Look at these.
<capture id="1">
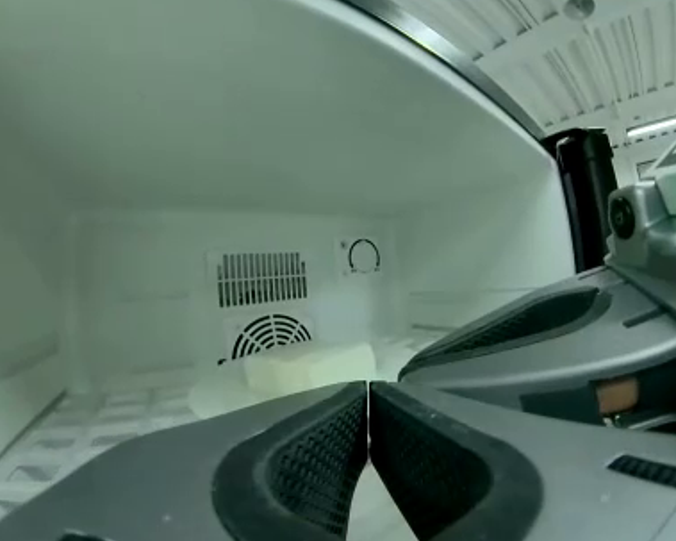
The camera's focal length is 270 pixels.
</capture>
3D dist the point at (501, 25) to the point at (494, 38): 0.19 m
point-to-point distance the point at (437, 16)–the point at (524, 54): 1.03 m
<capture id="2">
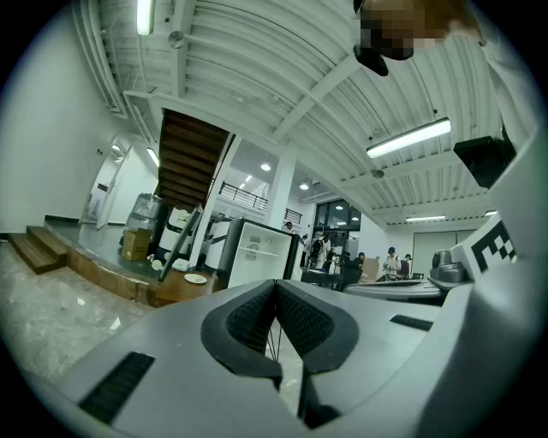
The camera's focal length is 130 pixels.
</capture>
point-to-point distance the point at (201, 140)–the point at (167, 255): 2.66 m
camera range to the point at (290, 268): 1.11 m
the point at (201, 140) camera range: 2.52 m
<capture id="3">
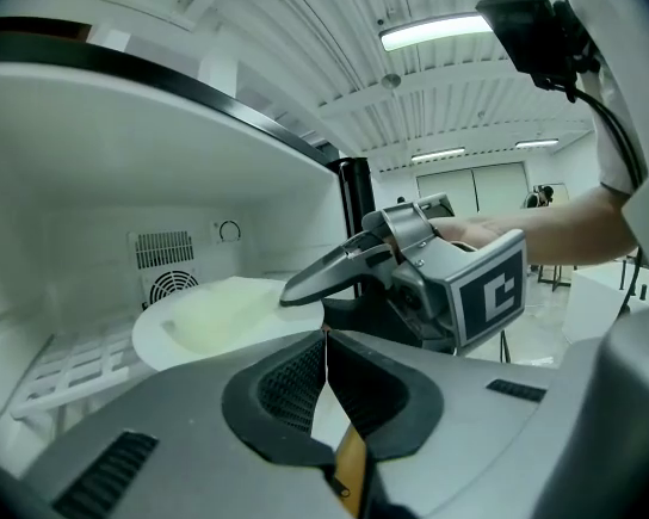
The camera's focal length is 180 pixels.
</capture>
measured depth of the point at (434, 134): 3.79 m
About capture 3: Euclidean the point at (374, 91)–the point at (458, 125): 3.00 m
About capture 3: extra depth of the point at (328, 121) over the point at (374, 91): 0.69 m
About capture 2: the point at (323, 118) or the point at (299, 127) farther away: The point at (299, 127)
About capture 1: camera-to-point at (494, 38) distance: 1.97 m
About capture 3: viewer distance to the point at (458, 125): 3.26 m
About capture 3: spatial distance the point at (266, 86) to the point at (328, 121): 1.52 m
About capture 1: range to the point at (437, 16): 1.80 m
